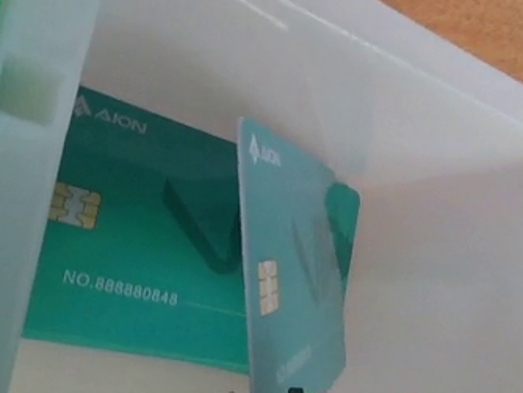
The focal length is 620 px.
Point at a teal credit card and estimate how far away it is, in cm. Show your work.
Position in the image: (140, 273)
Opposite edges: (135, 351), (173, 120)
Apparent span = sqrt((173 - 135)^2 + (351 - 120)^2) = 234 px
Physical span ≈ 5.4 cm
Depth = focal length * physical span / apparent span = 620 * 5.4 / 234 = 14.3 cm
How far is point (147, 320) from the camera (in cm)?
14.1
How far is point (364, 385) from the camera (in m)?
0.162
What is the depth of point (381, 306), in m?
0.163
